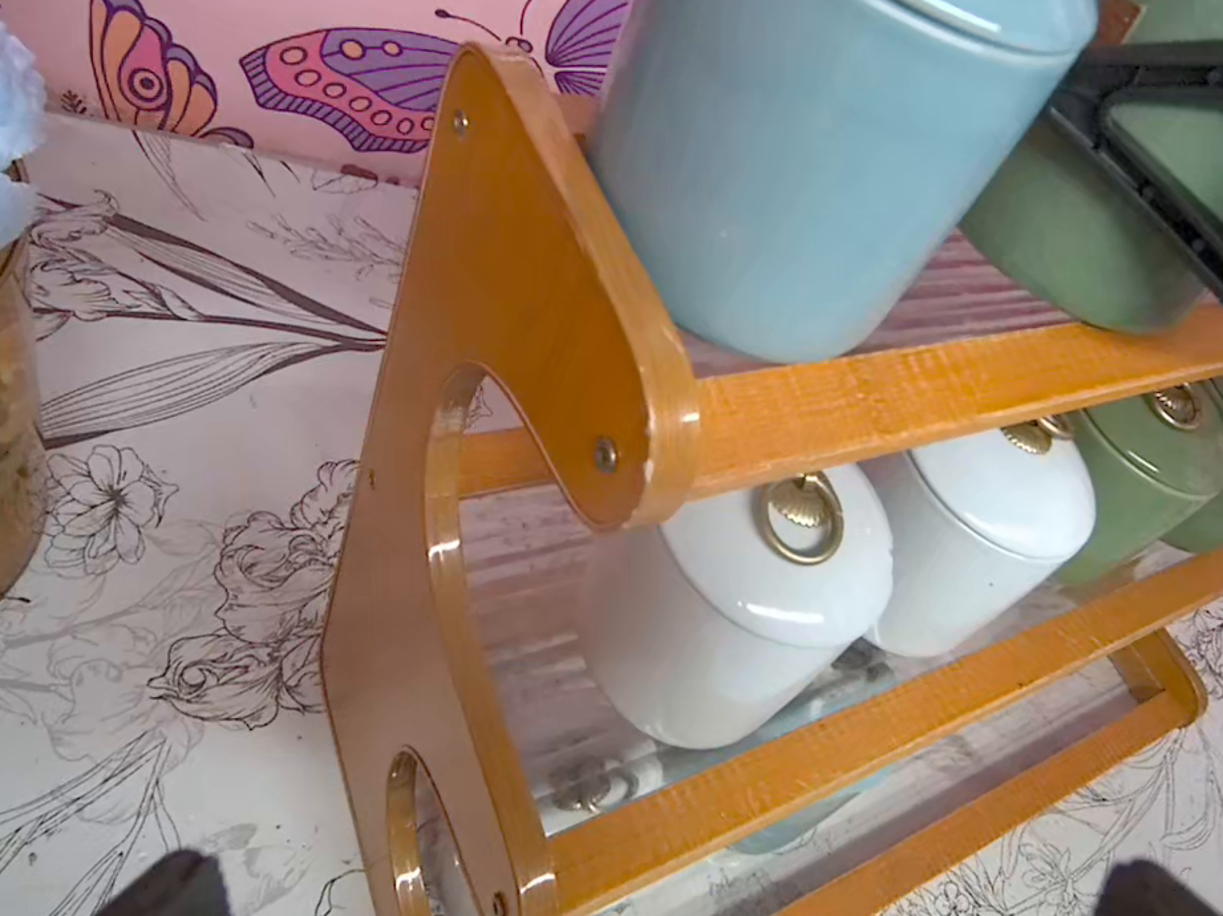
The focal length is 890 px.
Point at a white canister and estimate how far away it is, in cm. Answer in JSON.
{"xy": [729, 596], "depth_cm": 22.4}
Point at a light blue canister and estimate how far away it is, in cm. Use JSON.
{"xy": [862, 21], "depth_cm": 13.2}
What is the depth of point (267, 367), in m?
0.486
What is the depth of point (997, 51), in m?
0.135
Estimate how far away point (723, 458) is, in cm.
16.4
